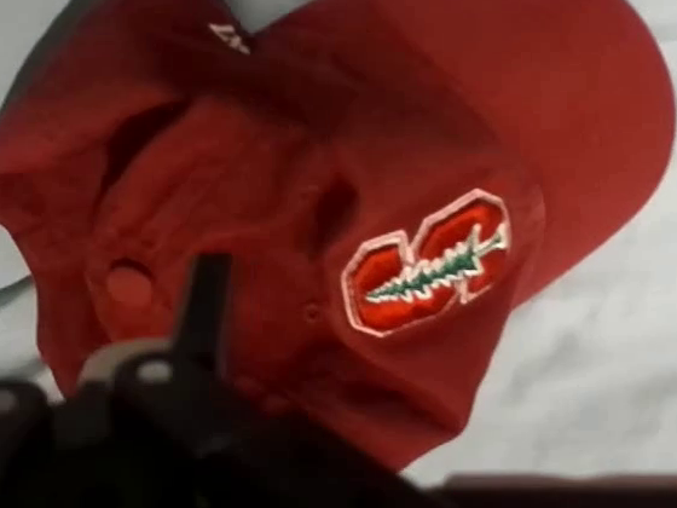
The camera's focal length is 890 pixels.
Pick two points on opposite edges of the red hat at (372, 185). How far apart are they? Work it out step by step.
Actual size ≈ 20.1 cm
Edges: (15, 99), (603, 241)
Size in pixels = sqrt((603 - 15)^2 + (241 - 99)^2) = 605 px
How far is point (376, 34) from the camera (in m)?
0.265
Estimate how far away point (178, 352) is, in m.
0.123
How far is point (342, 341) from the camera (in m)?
0.272
